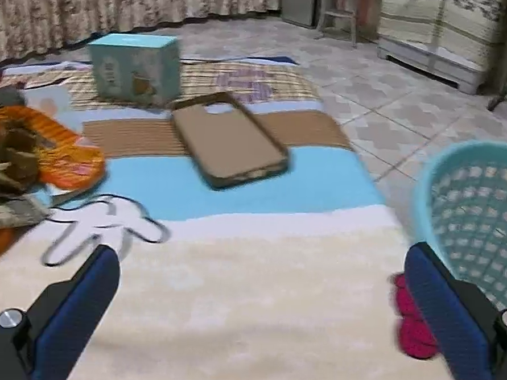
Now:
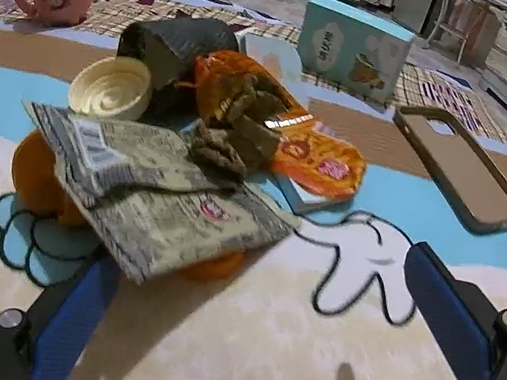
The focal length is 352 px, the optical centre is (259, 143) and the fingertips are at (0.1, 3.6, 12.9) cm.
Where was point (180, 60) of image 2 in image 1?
out of view
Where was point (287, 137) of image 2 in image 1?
[57, 155]
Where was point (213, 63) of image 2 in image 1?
out of view
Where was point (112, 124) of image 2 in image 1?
out of view
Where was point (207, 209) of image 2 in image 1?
out of view
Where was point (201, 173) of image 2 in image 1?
out of view
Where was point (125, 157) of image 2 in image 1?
out of view
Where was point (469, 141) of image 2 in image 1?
[243, 111]
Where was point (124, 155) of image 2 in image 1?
out of view
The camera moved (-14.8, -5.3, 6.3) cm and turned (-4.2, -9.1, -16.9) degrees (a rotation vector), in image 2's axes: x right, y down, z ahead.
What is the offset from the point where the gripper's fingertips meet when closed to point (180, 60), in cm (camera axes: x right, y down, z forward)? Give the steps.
In image 1: out of view, so can't triangulate
Estimated depth ~ 20.7 cm
Right of the camera ~ -4.8 cm
Down from the camera ~ -5.1 cm
From the fingertips = (right, down, depth) - fingertips = (-4.8, -5.1, 20.7) - (0.1, 3.6, 12.9) = (-4.9, -8.7, 7.8) cm
Between the fingers? no
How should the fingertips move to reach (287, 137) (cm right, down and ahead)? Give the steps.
In image 1: (57, 155)
Lens distortion: too large to triangulate
Estimated depth ~ 23.3 cm
Right of the camera = (x - centre x) * depth / focal length = (287 - 259) * 23.3 / 352 = 1.9 cm
Down from the camera = (y - centre y) * depth / focal length = (137 - 143) * 23.3 / 352 = -0.4 cm
From the fingertips = (right, down, depth) - fingertips = (1.9, -0.4, 23.3) - (0.1, 3.6, 12.9) = (1.8, -4.0, 10.4) cm
Between the fingers? no
